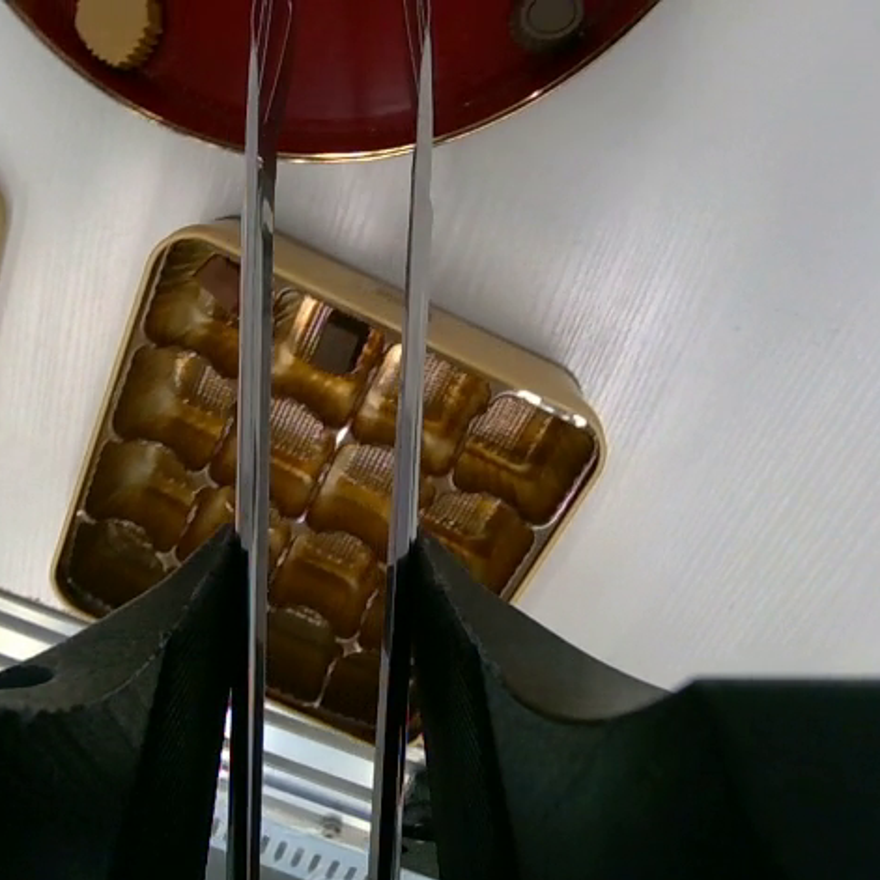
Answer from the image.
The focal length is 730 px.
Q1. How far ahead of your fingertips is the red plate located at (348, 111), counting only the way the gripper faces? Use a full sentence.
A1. The forward offset of the red plate from the gripper's fingertips along the gripper's pointing direction is 7.7 inches.

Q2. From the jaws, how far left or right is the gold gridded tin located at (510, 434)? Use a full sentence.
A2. To be in line with the gold gridded tin, the fingertips should slide 2.9 inches right.

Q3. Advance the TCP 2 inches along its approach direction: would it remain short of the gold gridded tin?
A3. yes

